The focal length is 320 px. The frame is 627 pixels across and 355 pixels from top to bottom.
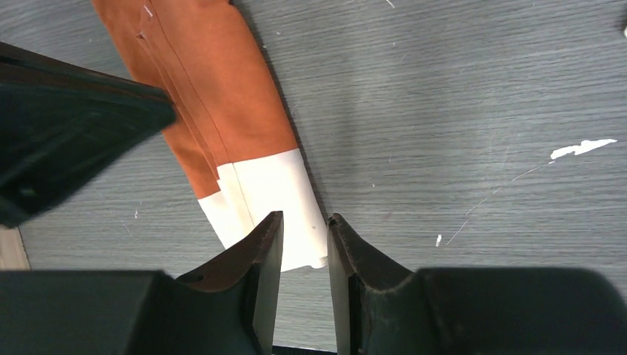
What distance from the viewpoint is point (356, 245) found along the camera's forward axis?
10.1 cm

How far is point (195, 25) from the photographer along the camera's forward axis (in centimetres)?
19.1

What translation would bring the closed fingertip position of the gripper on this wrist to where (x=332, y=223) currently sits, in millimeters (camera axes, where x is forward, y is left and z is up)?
(-21, -12, 1)

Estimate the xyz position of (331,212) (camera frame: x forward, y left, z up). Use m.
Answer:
(0.217, -0.015, -0.021)

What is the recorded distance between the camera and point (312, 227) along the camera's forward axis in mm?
211

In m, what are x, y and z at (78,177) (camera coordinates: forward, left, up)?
(0.147, 0.107, 0.002)

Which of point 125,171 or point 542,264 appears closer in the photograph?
point 542,264

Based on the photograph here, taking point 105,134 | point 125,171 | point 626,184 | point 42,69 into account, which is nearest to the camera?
point 42,69

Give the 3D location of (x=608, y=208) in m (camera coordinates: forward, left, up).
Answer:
(0.174, -0.164, -0.015)

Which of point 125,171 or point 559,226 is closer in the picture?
point 559,226

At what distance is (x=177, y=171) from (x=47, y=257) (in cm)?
18.6

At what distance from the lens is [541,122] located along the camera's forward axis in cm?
17.1

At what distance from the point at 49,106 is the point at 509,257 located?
0.248 meters

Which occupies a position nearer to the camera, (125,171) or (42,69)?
(42,69)

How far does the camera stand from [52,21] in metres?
0.236

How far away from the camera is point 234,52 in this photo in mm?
190

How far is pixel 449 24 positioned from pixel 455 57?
0.68 inches

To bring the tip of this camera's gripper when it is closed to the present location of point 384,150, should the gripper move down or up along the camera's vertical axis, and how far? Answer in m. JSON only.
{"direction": "up", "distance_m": 0.037}

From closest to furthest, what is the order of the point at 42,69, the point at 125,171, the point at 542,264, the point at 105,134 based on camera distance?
the point at 42,69 → the point at 105,134 → the point at 542,264 → the point at 125,171

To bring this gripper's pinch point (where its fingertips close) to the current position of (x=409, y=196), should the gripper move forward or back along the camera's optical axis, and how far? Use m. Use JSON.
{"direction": "forward", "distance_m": 0.051}

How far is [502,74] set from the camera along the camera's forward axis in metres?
0.170

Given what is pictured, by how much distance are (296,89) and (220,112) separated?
0.050 metres

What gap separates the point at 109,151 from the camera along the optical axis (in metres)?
0.154

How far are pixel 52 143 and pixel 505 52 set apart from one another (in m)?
0.221

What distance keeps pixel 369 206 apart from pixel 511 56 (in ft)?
0.376

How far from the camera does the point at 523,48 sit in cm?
16.5

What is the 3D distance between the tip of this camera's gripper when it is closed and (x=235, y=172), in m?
0.084
